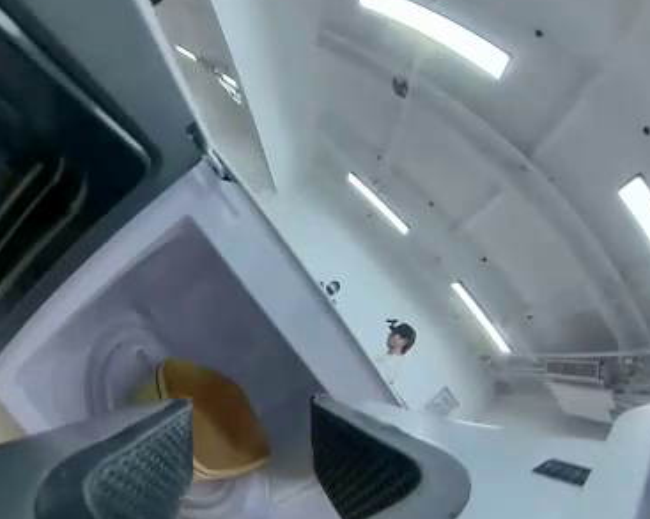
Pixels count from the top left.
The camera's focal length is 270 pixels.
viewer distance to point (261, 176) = 483.4 centimeters
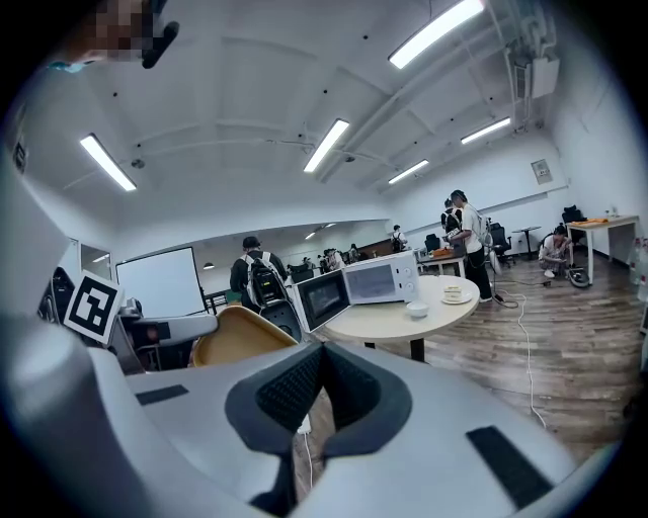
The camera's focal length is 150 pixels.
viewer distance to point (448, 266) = 344.1 centimeters
